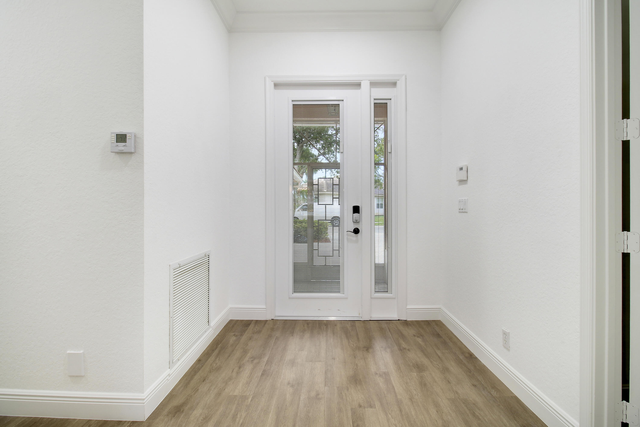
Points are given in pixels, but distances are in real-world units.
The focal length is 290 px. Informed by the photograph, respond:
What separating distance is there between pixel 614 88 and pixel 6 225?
9.49 ft

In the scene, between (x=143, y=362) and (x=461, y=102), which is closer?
(x=143, y=362)

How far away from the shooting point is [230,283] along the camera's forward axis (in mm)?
2803

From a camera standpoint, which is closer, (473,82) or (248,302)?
(473,82)

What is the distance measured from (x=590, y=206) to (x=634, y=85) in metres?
0.49

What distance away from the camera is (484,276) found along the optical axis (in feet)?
6.68

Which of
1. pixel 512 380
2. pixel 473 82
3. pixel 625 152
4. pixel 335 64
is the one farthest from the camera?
pixel 335 64

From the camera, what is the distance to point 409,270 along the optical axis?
9.08 feet

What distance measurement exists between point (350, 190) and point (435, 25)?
172 centimetres

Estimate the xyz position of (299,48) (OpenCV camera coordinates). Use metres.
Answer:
(-0.20, -1.56, 2.76)

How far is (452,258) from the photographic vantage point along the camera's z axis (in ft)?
8.35

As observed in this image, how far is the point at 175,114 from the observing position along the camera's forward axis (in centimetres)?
177

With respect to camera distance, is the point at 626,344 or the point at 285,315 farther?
the point at 285,315

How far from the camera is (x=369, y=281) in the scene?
2.77 metres

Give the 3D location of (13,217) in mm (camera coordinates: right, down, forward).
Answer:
(-1562, 20, 1479)

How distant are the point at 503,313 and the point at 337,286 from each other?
4.67 feet

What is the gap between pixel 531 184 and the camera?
5.13 feet

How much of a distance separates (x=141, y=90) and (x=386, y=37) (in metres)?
2.25

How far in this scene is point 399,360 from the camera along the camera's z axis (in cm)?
204

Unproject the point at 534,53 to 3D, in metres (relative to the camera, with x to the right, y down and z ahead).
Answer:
(1.13, -0.84, 1.54)

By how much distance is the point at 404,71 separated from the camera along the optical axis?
9.00ft

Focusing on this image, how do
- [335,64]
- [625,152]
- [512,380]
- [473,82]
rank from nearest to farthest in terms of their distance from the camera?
1. [625,152]
2. [512,380]
3. [473,82]
4. [335,64]

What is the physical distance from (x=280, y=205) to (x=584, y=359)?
2.30m
